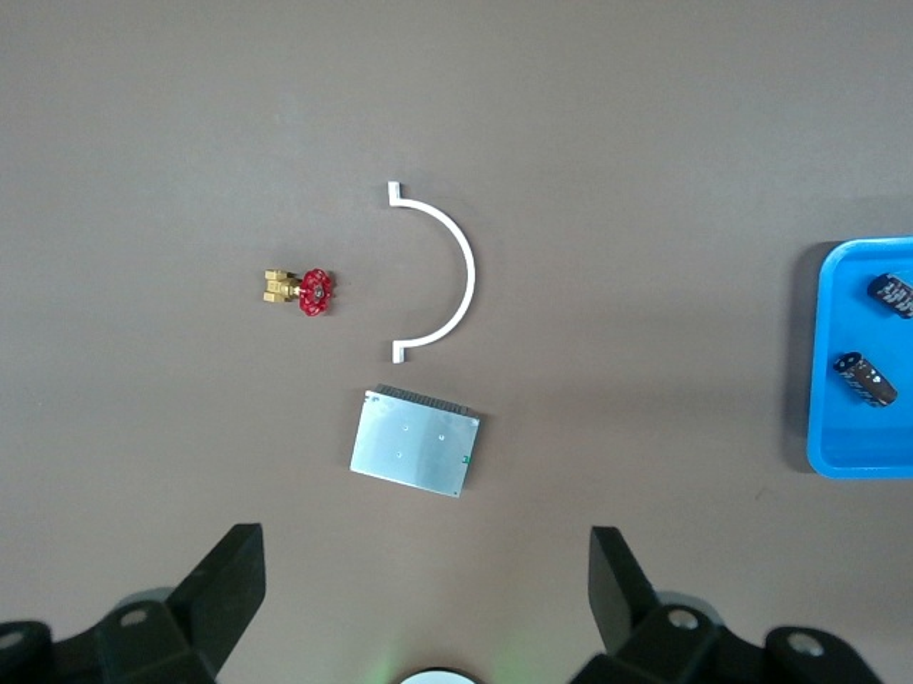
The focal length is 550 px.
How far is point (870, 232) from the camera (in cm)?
58.8
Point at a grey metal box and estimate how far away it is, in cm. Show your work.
Location: (417, 438)
Edges: (360, 426), (470, 454)
Size in the image = √((470 - 360)² + (454 - 426)²) = 114 px
Physical size ≈ 12.8 cm
Distance from the camera = focal length × physical size / size in the image = 550 × 12.8 / 114 = 61.8 cm
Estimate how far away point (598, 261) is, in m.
0.609
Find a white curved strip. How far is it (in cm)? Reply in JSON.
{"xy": [401, 345], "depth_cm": 61.5}
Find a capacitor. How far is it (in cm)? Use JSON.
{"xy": [866, 381], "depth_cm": 58.8}
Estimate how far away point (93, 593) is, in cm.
72.4
